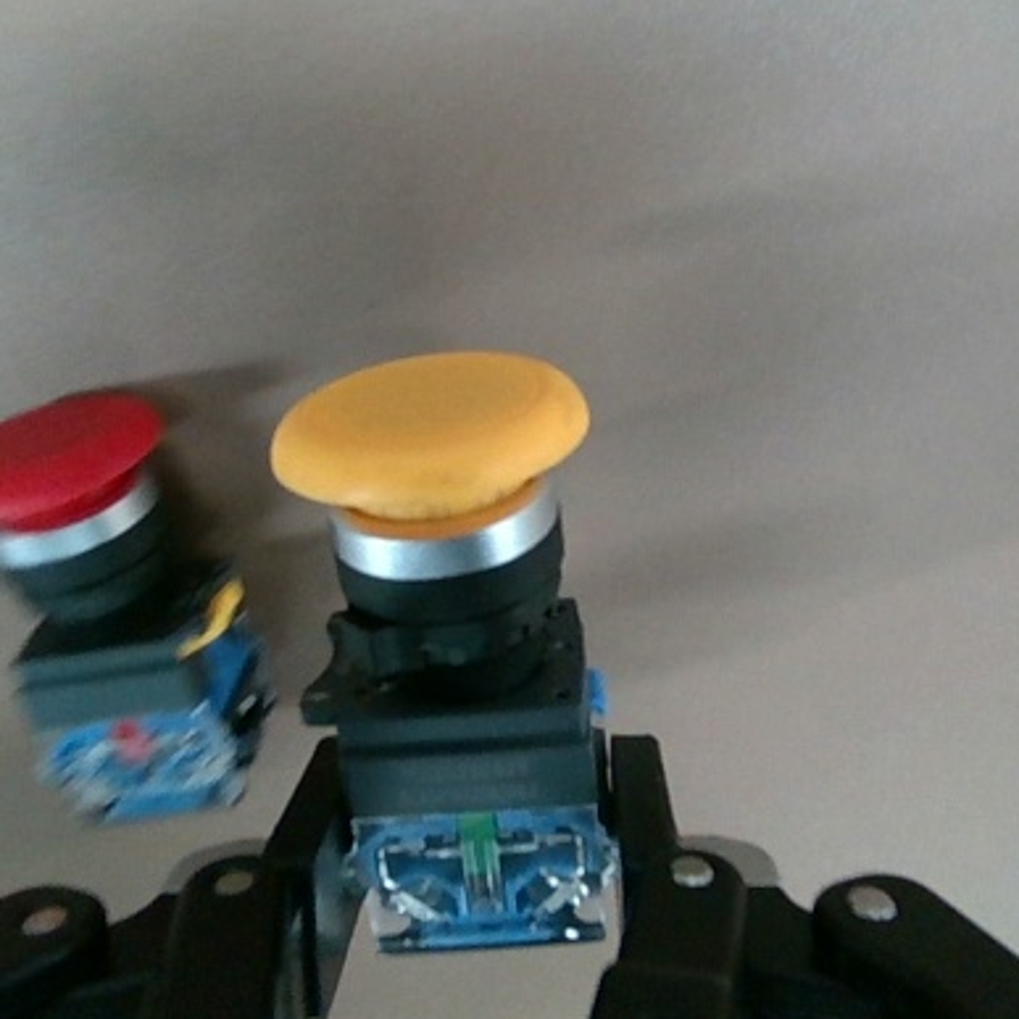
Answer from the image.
Would a rightward swipe starting at the red-capped button near <53, 464>, as seen by the camera, head toward the yellow button near <422, 438>? Yes
If the red-capped button near <53, 464> were shoved straight toward the yellow button near <422, 438>, which way would it slide in the camera's view, left or right? Right
